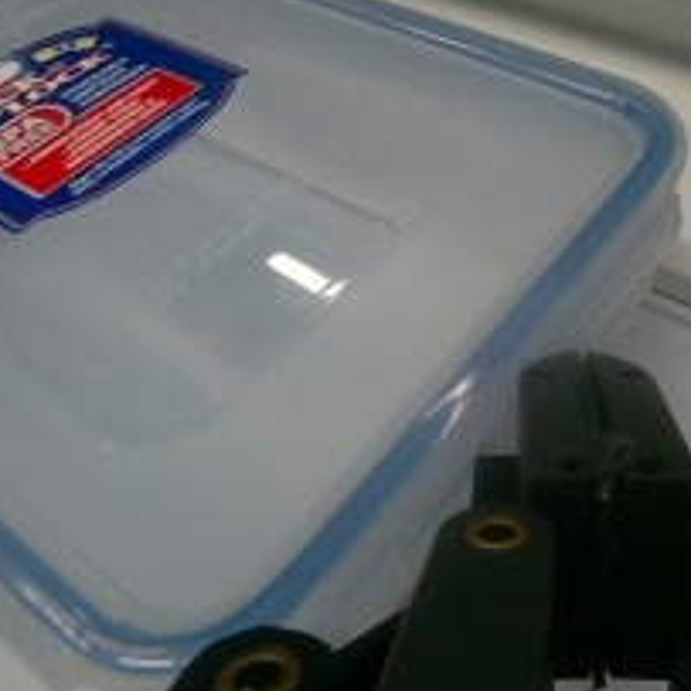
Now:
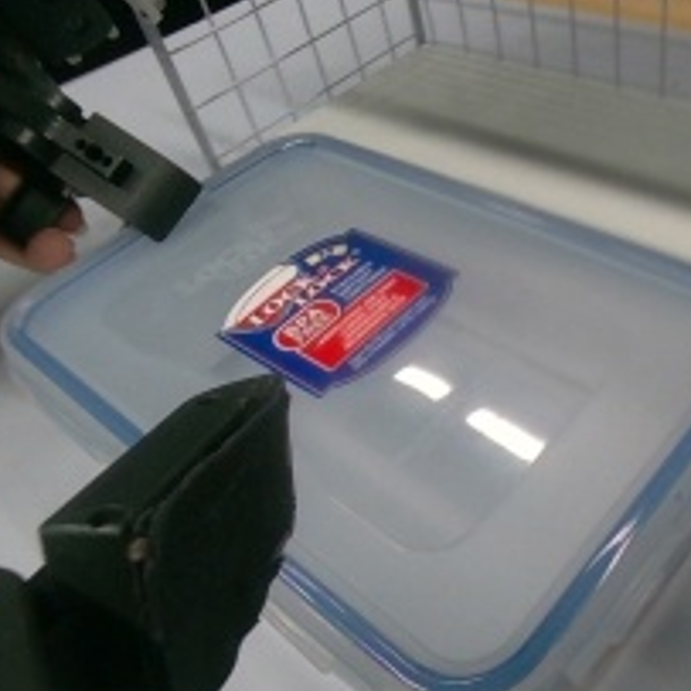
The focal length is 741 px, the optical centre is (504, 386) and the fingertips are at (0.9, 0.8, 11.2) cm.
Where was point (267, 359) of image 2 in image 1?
out of view
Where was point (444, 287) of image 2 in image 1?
[222, 89]
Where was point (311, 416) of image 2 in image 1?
[0, 258]
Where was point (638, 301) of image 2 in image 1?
[491, 104]
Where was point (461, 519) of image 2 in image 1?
[206, 392]
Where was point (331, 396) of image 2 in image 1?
[35, 230]
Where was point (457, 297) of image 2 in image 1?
[238, 101]
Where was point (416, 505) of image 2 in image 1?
[143, 377]
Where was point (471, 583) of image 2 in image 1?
[210, 489]
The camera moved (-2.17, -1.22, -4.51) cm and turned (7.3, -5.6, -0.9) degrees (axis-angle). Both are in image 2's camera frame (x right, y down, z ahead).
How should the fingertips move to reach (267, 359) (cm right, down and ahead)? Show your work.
Same point in image 1: out of view, so can't triangulate
Estimated depth ≈ 18.1 cm
Right of the camera = (x − centre x) × depth ÷ focal length = (267 − 504) × 18.1 ÷ 741 = -5.8 cm
Down from the camera = (y − centre y) × depth ÷ focal length = (359 − 386) × 18.1 ÷ 741 = -0.7 cm
From the fingertips = (right, down, depth) − fingertips = (-5.8, -0.7, 18.1) − (0.9, 0.8, 11.2) = (-6.7, -1.5, 6.9) cm
Between the fingers? no
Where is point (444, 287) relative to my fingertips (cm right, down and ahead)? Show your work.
Same point in image 1: (222, 89)
Lens distortion: small
Without the rotation = (222, 89) rotated by (-7.3, 5.6, 0.9) degrees = (315, 198)
Shift in x = 315 − 444 = -129 px
Pixels from centre = 315 − 504 = -189 px
Depth = (focal length × move right − pixels from centre × move ahead) ÷ shift = (741 × (-2.17) − (-189) × (-4.51)) ÷ (-129) = (-1607.97 − 852.39) ÷ (-129) = -2460.36 ÷ (-129) = 19.1 cm
Right of the camera = (x − centre x) × depth ÷ focal length = (444 − 504) × 19.1 ÷ 741 = -1.5 cm
Down from the camera = (y − centre y) × depth ÷ focal length = (287 − 386) × 19.1 ÷ 741 = -2.6 cm
From the fingertips = (right, down, depth) − fingertips = (-1.5, -2.6, 19.1) − (0.9, 0.8, 11.2) = (-2.4, -3.4, 7.9) cm
Between the fingers? no
